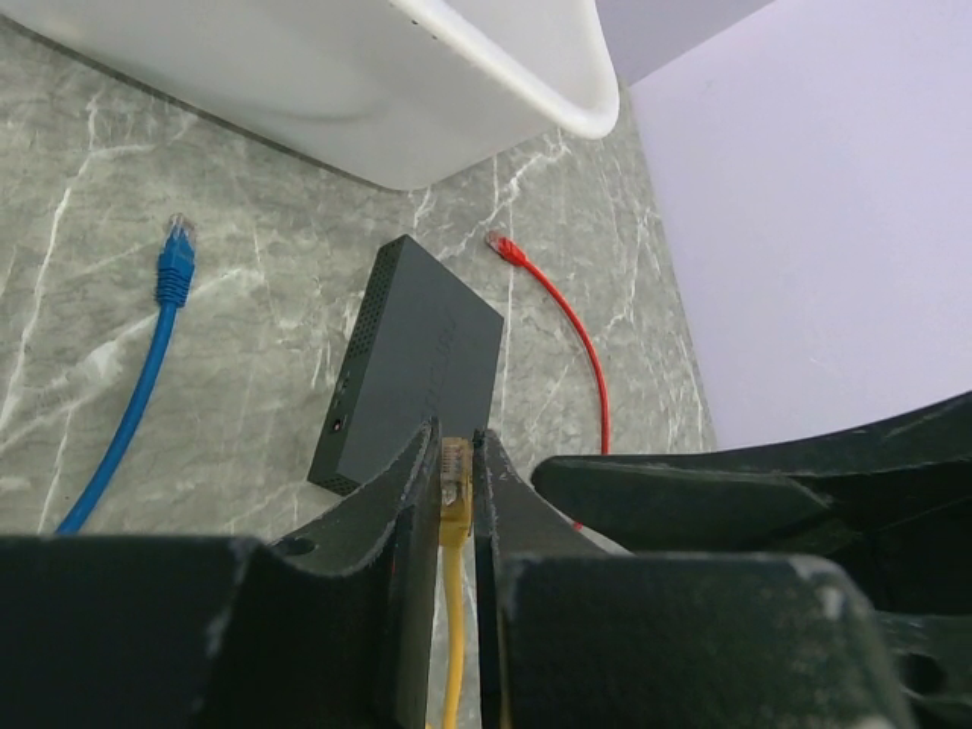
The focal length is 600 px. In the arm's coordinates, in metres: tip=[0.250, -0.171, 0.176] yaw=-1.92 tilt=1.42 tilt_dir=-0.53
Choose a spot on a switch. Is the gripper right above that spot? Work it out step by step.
Switch: pixel (418, 366)
Going straight down, the gripper lands at: (167, 520)
Gap right in the picture ≈ 0.107 m
Gap up in the picture ≈ 0.104 m
Picture right, in the arm's axes = (cos(yaw), sin(yaw)) = (cos(-1.92), sin(-1.92)) = (-0.342, -0.940)
Picture up, in the arm's axes = (-sin(yaw), cos(yaw)) = (0.940, -0.342)
Move = gap right * picture right + gap up * picture up = 0.107 * (-0.342, -0.940) + 0.104 * (0.940, -0.342) = (0.061, -0.136) m
Target = tip + move = (0.250, -0.171) + (0.061, -0.136) = (0.311, -0.307) m
Length of the move = sqrt(0.061^2 + (-0.136)^2) = 0.149 m
Lined up (within 0.02 m)? 0.149 >= 0.02, so no
